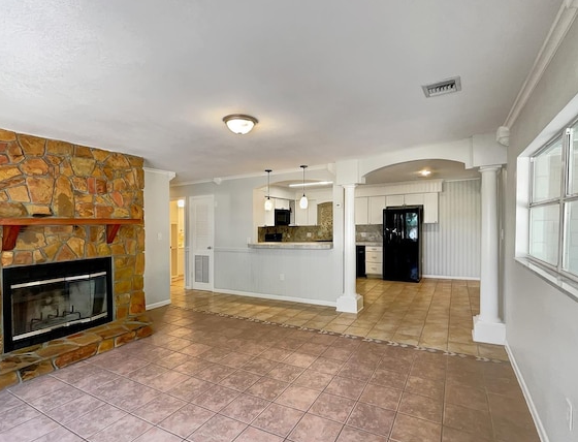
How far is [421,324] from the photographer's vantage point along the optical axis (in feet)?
13.2

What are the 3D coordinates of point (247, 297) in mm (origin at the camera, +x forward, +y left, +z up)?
(5800, 813, -1515)

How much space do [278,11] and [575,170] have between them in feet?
6.18

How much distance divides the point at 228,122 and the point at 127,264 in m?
2.77

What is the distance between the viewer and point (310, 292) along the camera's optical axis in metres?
5.32

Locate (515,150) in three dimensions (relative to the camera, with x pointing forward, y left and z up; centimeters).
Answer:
(271, -209, 65)

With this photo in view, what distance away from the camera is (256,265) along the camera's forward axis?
587 centimetres

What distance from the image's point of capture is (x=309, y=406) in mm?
2218

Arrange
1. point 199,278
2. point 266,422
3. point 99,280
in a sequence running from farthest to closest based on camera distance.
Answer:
point 199,278, point 99,280, point 266,422

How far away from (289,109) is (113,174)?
2.83 m

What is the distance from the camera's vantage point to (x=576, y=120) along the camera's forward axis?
165 cm

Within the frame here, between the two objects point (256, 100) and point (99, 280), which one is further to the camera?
point (99, 280)

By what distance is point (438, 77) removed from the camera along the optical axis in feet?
6.79

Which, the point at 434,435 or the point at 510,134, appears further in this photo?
the point at 510,134

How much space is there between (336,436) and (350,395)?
20.1 inches

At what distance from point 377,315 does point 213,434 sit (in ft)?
10.3

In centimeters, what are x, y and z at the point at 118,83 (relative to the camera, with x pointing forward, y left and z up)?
(214, 121, 97)

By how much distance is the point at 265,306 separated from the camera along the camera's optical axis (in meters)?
5.16

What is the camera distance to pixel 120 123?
2954mm

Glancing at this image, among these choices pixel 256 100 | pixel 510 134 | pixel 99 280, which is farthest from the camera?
pixel 99 280

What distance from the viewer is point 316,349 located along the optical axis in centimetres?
327

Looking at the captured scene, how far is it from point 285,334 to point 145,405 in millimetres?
1833

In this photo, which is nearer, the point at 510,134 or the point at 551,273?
the point at 551,273
